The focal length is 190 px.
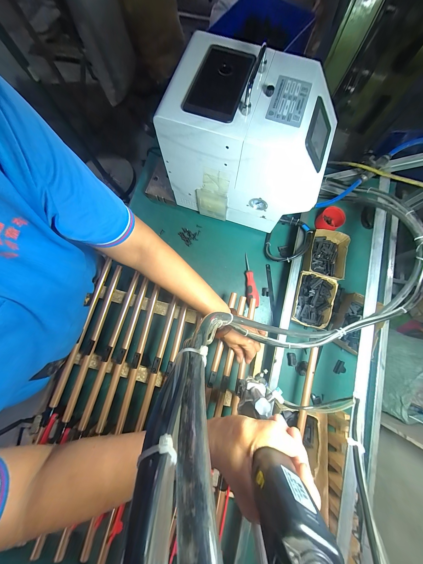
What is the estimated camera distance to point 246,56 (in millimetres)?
357

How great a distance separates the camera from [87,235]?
256 mm

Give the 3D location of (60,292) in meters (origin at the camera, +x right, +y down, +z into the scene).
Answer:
(-0.226, 0.016, 0.293)

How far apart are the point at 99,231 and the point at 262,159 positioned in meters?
0.30

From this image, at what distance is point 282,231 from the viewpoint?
2.021 ft

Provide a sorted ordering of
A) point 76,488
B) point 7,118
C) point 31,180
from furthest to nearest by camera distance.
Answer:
point 76,488 → point 31,180 → point 7,118

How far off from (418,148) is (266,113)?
0.39 metres

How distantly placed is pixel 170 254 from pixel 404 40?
0.89 metres

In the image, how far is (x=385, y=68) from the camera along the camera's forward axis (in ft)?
1.92

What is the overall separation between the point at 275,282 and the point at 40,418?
2.189 feet

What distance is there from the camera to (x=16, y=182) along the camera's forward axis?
0.18 meters

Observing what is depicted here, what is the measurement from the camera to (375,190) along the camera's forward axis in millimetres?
470

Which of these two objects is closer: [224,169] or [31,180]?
[31,180]

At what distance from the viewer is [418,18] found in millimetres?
508

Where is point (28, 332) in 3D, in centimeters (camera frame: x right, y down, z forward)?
(-23.8, 6.5, 25.3)

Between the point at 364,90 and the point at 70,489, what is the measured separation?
1098 millimetres

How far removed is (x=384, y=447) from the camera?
1.996 feet

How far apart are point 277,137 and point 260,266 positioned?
1.057 ft

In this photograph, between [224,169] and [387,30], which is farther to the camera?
[387,30]

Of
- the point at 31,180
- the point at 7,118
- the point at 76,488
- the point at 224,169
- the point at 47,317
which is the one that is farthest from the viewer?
the point at 224,169

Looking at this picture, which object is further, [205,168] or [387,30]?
[387,30]

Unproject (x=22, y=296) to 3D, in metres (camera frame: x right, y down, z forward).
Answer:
(-0.223, 0.017, 0.230)

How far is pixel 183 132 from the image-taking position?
34.5 centimetres
